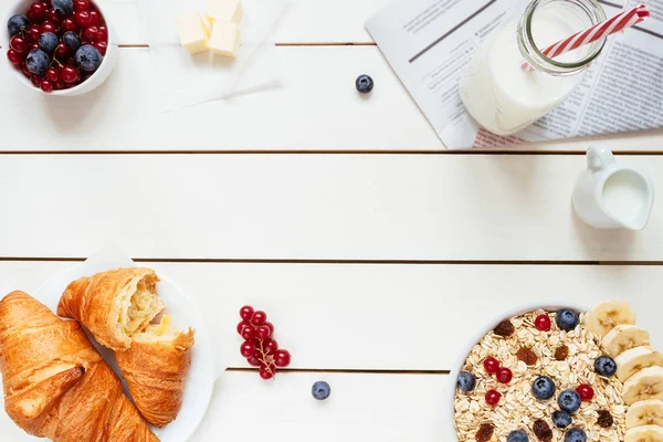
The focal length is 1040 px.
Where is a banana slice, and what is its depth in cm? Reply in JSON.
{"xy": [609, 316], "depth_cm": 67.3}
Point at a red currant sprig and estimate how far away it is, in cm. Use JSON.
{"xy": [261, 343], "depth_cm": 72.5}
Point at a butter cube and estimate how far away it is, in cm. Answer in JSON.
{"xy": [192, 33], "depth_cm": 73.2}
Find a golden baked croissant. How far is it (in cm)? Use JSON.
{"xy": [157, 370], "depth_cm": 69.0}
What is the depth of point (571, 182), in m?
0.75
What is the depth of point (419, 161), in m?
0.75
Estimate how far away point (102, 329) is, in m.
0.69
